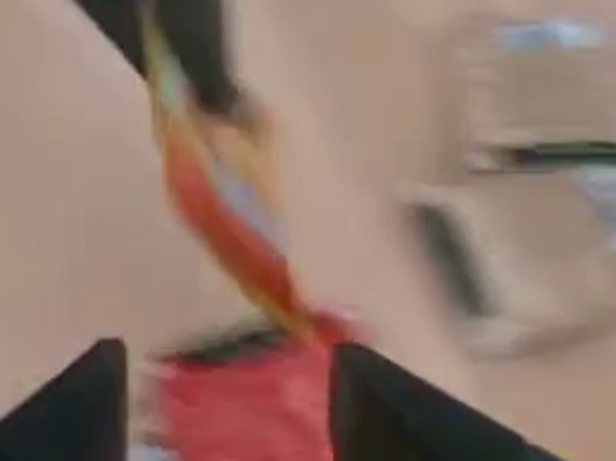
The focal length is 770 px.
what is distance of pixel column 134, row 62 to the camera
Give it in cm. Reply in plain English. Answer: The distance between the lens and pixel column 134, row 62 is 17.3cm.
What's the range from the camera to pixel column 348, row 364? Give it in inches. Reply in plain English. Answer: In camera coordinates, pixel column 348, row 364 has a depth of 4.0in.
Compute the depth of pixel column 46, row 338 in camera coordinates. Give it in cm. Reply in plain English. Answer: Relative to the camera, pixel column 46, row 338 sits at a depth of 25.0cm.
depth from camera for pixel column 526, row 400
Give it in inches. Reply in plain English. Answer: Pixel column 526, row 400 has a depth from the camera of 9.7in.
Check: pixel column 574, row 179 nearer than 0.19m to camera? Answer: no
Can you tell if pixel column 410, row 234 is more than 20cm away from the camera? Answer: yes
